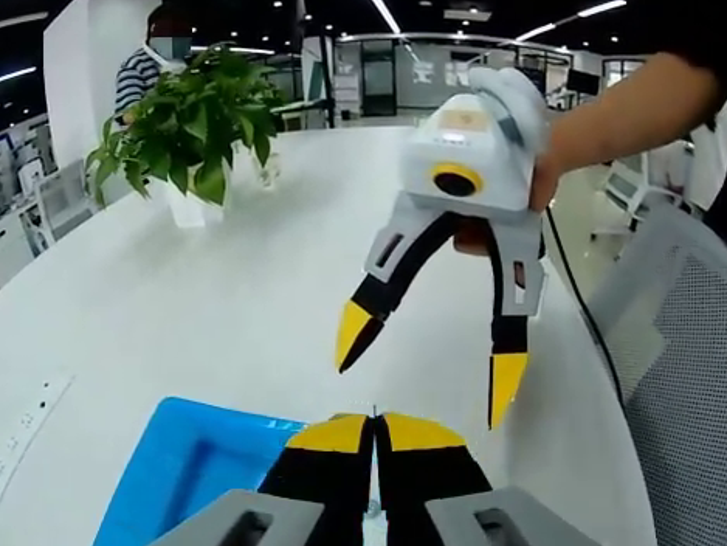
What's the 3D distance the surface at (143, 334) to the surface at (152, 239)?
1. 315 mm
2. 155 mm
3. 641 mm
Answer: 1.
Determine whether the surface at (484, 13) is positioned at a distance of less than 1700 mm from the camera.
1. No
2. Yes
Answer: 1.
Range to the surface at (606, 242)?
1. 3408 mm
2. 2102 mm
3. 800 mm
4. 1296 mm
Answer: 2.
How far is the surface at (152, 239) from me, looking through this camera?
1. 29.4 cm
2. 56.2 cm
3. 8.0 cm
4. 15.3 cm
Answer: 2.
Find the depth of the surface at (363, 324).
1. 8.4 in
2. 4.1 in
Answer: 1.
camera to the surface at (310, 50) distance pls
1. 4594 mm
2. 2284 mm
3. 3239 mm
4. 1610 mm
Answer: 4.
